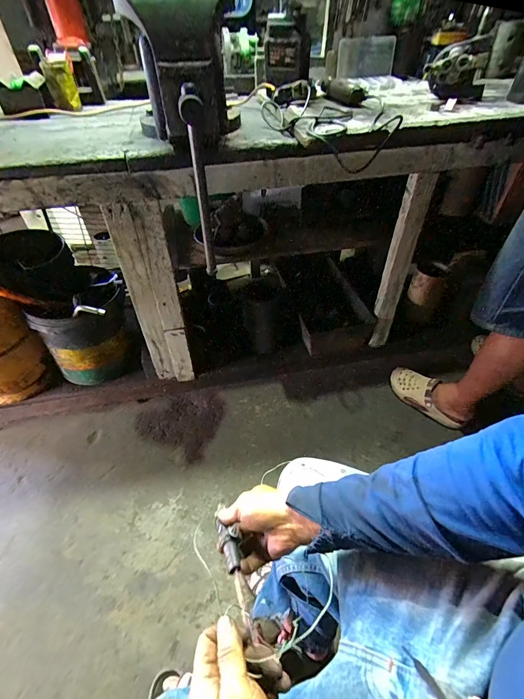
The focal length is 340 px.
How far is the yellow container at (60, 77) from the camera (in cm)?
101.5
